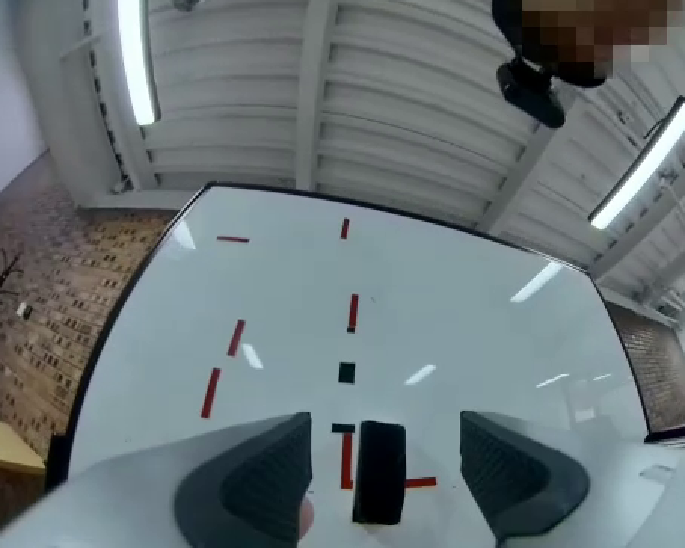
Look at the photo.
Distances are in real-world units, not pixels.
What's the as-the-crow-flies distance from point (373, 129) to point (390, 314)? Looks like 153.1 cm.
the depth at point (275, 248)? The camera is 40.9 cm from point (275, 248).
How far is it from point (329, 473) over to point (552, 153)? Around 196.5 cm, point to point.
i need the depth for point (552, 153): That's 106.7 cm.
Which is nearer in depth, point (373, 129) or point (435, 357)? The closer one is point (435, 357).
